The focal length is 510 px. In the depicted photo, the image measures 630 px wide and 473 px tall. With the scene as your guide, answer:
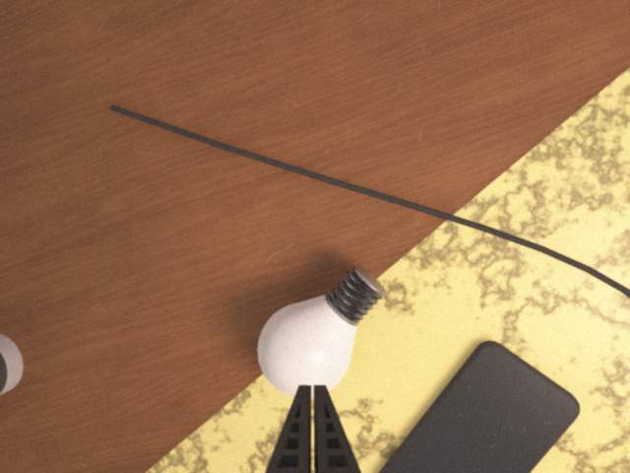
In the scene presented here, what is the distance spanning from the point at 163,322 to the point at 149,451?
9.5cm

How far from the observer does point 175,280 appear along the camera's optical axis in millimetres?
343

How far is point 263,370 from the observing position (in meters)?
0.290

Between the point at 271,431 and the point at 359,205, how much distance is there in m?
0.162

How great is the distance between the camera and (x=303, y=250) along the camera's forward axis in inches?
12.83

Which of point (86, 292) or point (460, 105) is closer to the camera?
point (460, 105)

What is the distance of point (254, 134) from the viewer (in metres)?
0.325

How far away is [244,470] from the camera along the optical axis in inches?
13.64

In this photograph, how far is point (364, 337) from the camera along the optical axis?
1.061 ft

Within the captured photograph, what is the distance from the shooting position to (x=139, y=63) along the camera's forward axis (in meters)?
0.334

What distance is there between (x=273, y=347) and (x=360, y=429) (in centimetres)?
9.6

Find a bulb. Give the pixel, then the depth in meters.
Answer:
(317,334), 0.278 meters

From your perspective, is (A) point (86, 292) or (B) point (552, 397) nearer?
(B) point (552, 397)

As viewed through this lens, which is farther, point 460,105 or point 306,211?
point 306,211

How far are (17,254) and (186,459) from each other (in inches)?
7.43

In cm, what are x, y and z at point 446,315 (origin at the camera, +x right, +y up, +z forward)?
(8.1, -4.9, 31.3)

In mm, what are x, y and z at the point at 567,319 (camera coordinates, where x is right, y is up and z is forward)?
(150, -49, 301)

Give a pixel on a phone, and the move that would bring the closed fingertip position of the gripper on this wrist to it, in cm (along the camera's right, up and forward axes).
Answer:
(488, 419), offset (10.6, -5.4, 12.8)

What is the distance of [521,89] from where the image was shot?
0.295m
